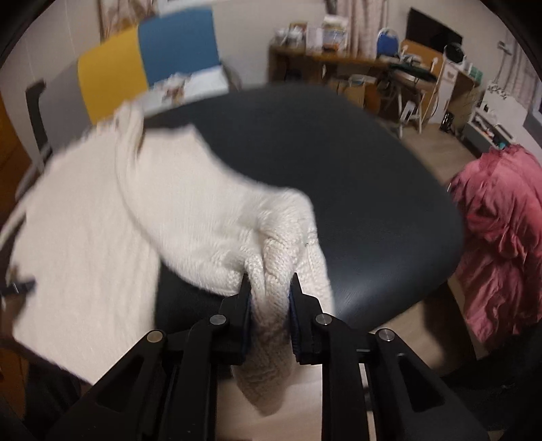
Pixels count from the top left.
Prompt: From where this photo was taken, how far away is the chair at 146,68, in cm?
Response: 69.9 cm

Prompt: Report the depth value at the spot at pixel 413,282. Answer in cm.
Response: 15.6 cm

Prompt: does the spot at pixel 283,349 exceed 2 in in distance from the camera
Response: yes

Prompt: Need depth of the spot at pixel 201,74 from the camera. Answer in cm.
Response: 79.2 cm

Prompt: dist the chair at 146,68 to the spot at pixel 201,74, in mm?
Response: 314 mm

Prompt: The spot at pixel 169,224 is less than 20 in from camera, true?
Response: yes

